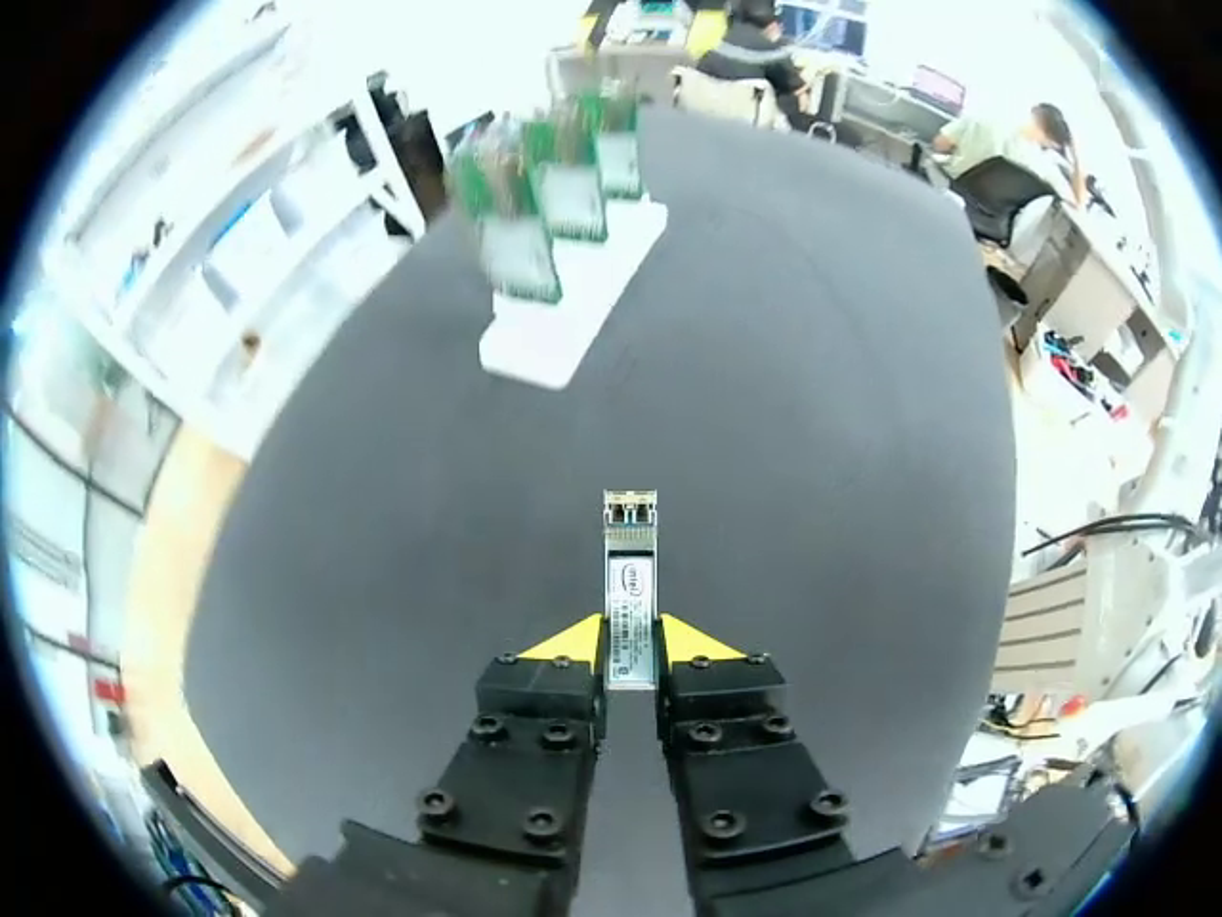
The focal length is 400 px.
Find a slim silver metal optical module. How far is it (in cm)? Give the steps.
Location: (631, 511)
Opposite edges: (606, 590), (655, 590)
Apparent size = 655 − 606 = 49 px
Physical size ≈ 1.4 cm
Depth = focal length × physical size ÷ apparent size = 400 × 1.4 ÷ 49 = 11.4 cm
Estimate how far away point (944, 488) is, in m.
0.224
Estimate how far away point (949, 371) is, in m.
0.264
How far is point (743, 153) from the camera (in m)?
0.430
